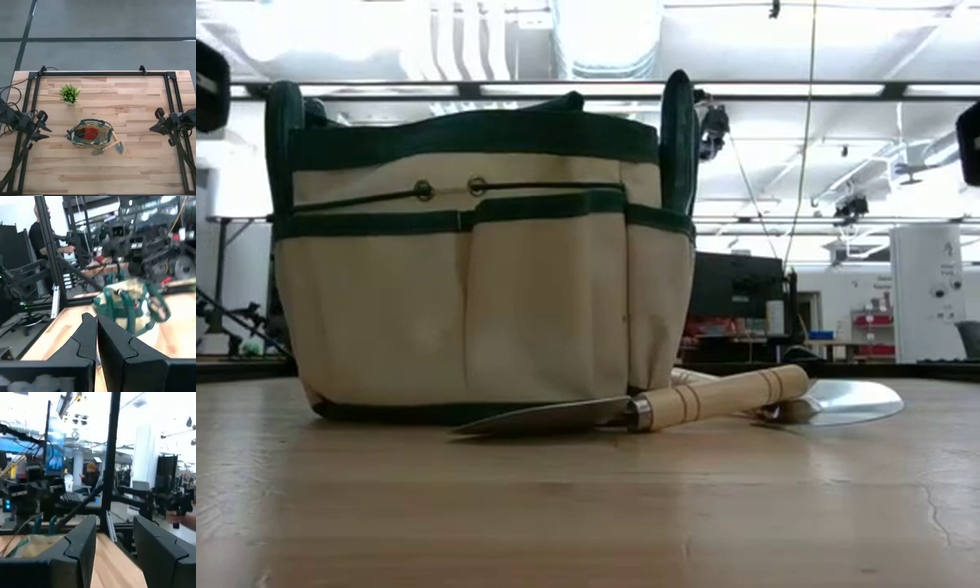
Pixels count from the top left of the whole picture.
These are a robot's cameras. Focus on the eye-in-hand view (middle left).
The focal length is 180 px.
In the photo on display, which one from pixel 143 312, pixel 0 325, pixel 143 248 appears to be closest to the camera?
pixel 143 312

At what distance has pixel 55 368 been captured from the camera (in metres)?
0.034

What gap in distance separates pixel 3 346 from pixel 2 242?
71.20 inches

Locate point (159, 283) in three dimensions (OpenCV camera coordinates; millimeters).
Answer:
(269, -49, 820)

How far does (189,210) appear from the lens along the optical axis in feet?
11.492

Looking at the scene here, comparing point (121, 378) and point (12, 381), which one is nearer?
point (12, 381)

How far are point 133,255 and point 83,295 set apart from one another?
0.423 meters

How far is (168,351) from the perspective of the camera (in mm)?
411

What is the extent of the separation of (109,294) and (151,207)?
11.805 ft

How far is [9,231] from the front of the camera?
126.74 inches

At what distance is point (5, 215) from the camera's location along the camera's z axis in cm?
314.5

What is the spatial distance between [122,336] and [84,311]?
2.188 ft

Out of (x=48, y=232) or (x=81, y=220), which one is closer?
(x=48, y=232)

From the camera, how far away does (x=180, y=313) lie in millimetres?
580

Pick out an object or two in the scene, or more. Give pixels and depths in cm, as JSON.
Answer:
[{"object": "bag", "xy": [131, 310], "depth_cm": 29.2}]

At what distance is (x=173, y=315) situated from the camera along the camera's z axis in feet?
1.890

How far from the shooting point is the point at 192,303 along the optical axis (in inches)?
25.18

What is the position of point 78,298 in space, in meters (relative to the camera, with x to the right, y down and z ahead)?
(-0.096, 0.021, 0.872)
